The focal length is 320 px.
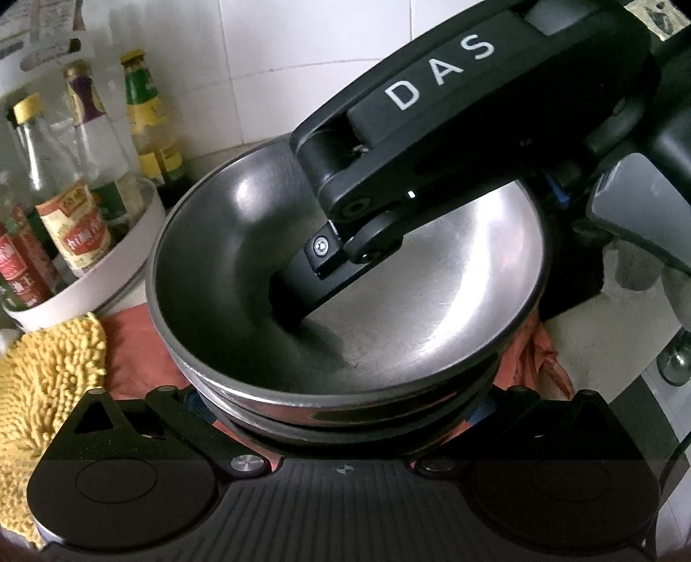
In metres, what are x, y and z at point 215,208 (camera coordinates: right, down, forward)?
(-0.050, -0.033, 0.116)

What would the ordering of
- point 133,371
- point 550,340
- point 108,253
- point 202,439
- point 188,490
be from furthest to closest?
point 108,253
point 133,371
point 550,340
point 202,439
point 188,490

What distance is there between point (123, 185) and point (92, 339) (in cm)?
16.9

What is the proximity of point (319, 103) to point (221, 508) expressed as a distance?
55.8cm

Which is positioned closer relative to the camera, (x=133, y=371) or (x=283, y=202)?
(x=283, y=202)

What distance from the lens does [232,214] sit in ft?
0.40

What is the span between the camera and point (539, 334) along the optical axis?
0.711ft

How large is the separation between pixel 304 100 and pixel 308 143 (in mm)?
485

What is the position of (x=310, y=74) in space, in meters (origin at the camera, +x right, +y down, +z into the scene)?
(-0.055, -0.354, 0.433)

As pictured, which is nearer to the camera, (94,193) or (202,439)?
(202,439)

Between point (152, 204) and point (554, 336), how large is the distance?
451 millimetres

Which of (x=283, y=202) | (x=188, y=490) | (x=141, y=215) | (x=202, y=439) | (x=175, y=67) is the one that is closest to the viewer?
(x=188, y=490)

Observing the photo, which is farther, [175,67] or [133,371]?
[175,67]

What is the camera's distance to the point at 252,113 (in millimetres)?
454

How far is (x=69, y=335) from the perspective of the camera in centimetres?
24.3

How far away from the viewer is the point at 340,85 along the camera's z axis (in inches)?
18.11

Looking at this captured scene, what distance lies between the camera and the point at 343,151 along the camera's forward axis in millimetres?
69

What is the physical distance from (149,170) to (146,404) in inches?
17.49

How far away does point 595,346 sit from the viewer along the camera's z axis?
22.1 cm

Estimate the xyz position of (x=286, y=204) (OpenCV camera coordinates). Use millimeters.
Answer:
(-24, -37, 132)

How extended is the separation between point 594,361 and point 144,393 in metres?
0.38

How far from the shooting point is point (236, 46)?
0.37 meters

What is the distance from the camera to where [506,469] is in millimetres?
52
